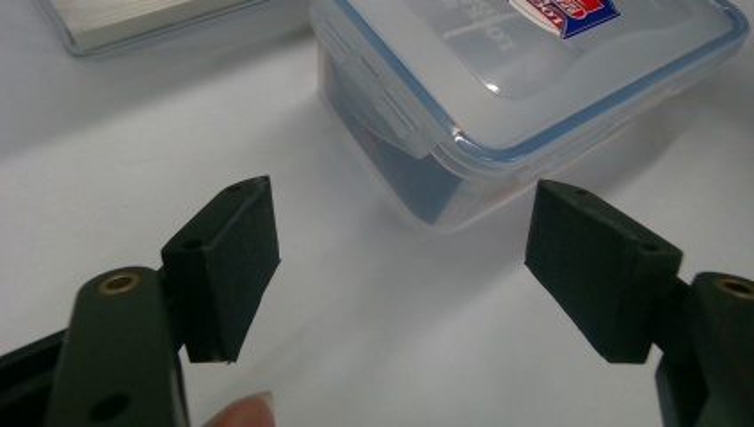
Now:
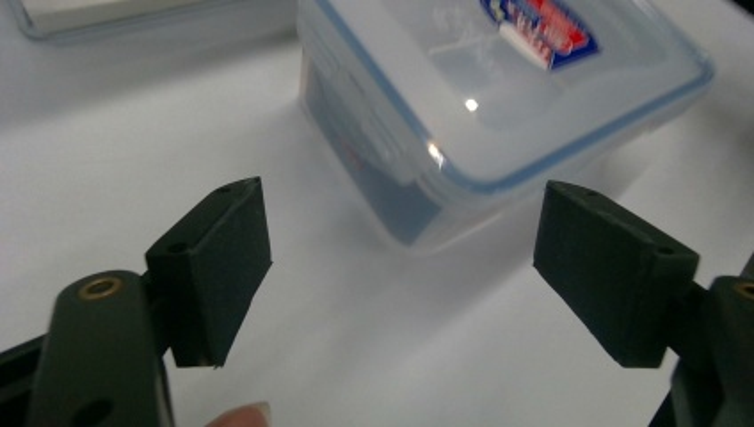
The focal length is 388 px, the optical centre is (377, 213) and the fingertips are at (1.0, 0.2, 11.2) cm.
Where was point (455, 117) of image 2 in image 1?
[468, 89]
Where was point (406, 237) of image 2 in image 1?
[428, 215]
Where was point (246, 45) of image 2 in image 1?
[265, 44]
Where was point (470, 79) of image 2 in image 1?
[482, 52]
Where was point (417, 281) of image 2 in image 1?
[441, 259]
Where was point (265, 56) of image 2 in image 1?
[284, 53]
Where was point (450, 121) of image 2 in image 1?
[463, 93]
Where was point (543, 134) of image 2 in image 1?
[560, 100]
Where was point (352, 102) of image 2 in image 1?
[367, 84]
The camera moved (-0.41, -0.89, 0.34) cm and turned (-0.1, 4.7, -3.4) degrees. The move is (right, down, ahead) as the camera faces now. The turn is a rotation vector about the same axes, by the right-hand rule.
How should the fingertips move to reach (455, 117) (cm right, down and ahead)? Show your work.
Match in image 1: (468, 89)
Lens distortion: small
Without the rotation = (468, 89) rotated by (0.1, -4.7, 3.4) degrees = (442, 95)
Parallax in y = 95 - 117 = -22 px
Pixels from centre = 95 - 213 = -118 px
Depth = (focal length * move down - pixels from centre * move ahead) / parallax = (388 * (-0.89) - (-118) * 0.34) / (-22) = (-345.32 - (-40.12)) / (-22) = -305.2 / (-22) = 13.9 cm
Right of the camera = (x - centre x) * depth / focal length = (455 - 377) * 13.9 / 388 = 2.8 cm
Down from the camera = (y - centre y) * depth / focal length = (117 - 213) * 13.9 / 388 = -3.4 cm
Offset = (right, down, depth) - fingertips = (2.8, -3.4, 13.9) - (1.0, 0.2, 11.2) = (1.8, -3.6, 2.7) cm
Would closing now pinch that exact spot? no
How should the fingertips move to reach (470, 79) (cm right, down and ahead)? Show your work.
Match in image 1: (482, 52)
Lens distortion: small
Without the rotation = (482, 52) rotated by (0.1, -4.7, 3.4) degrees = (458, 60)
Parallax in y = 60 - 79 = -19 px
Pixels from centre = 60 - 213 = -153 px
Depth = (focal length * move down - pixels from centre * move ahead) / parallax = (388 * (-0.89) - (-153) * 0.34) / (-19) = (-345.32 - (-52.02)) / (-19) = -293.3 / (-19) = 15.4 cm
Right of the camera = (x - centre x) * depth / focal length = (470 - 377) * 15.4 / 388 = 3.7 cm
Down from the camera = (y - centre y) * depth / focal length = (79 - 213) * 15.4 / 388 = -5.3 cm
Offset = (right, down, depth) - fingertips = (3.7, -5.3, 15.4) - (1.0, 0.2, 11.2) = (2.7, -5.5, 4.2) cm
Would closing now pinch that exact spot? no
